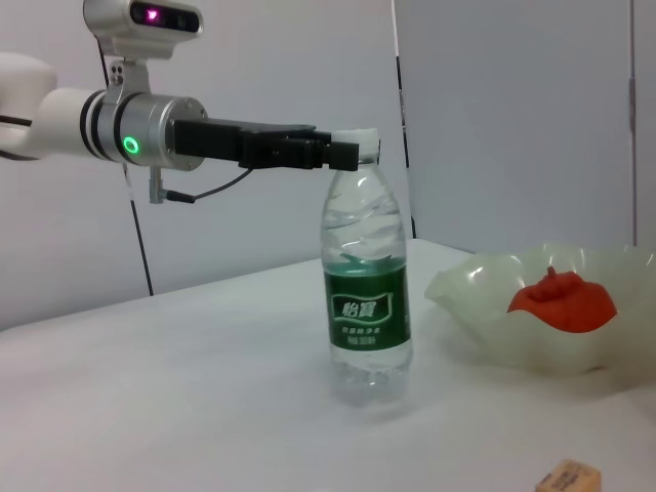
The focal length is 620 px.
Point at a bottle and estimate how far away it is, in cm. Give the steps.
Pixel: (363, 236)
Endpoints: (357, 130), (372, 399)
Apparent span = √((372 − 357)² + (399 − 130)²) = 269 px
True span ≈ 20.6 cm
Distance from the camera = focal length × true span / apparent span = 620 × 20.6 / 269 = 47.5 cm
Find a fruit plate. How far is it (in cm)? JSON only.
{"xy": [477, 291], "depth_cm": 60.1}
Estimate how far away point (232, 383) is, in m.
0.53
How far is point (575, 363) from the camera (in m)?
0.46
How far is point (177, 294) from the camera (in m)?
0.81
